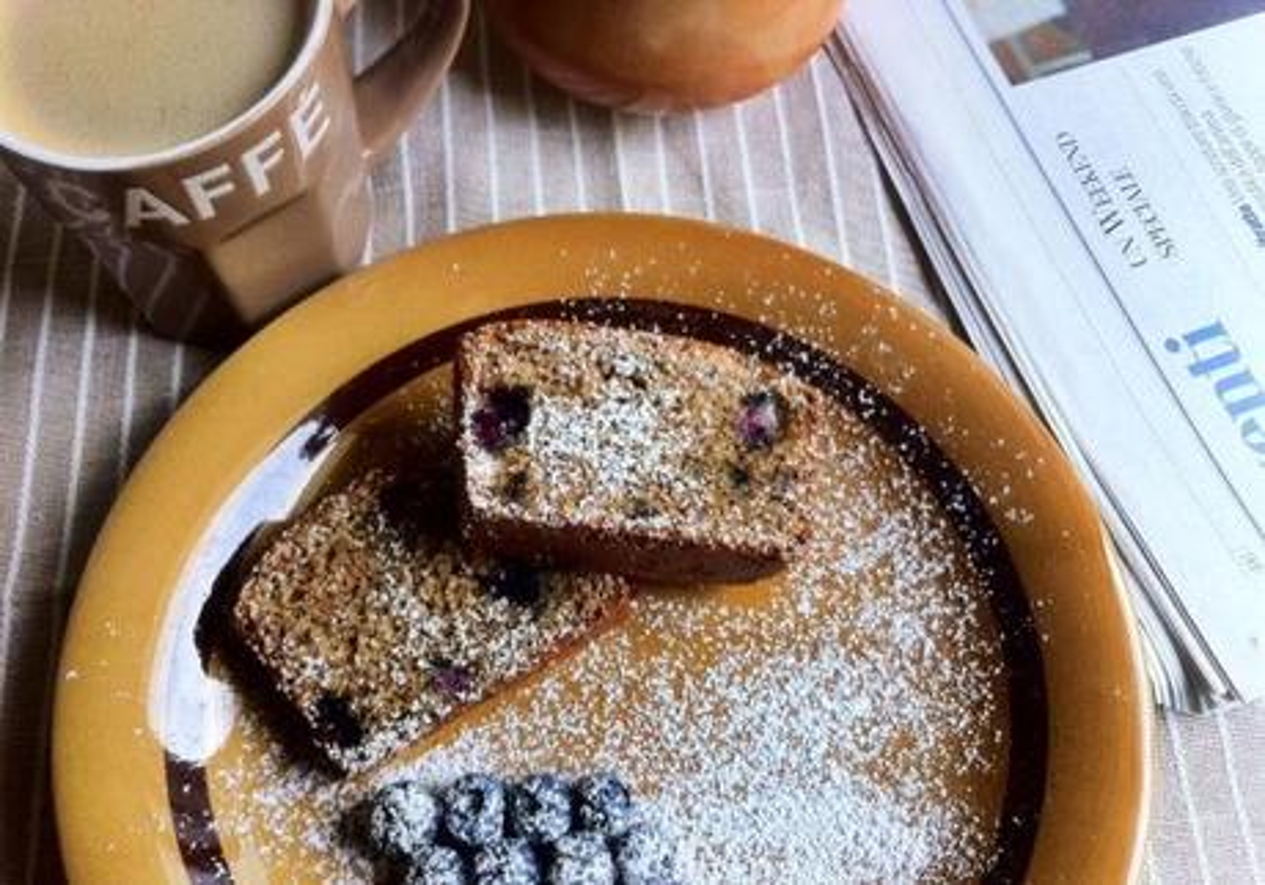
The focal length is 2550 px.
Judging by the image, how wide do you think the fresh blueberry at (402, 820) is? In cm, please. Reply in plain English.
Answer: The real-world width of the fresh blueberry at (402, 820) is close to 1.5 cm.
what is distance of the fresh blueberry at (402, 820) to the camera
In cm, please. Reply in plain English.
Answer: In camera coordinates, the fresh blueberry at (402, 820) has a depth of 47.6 cm.
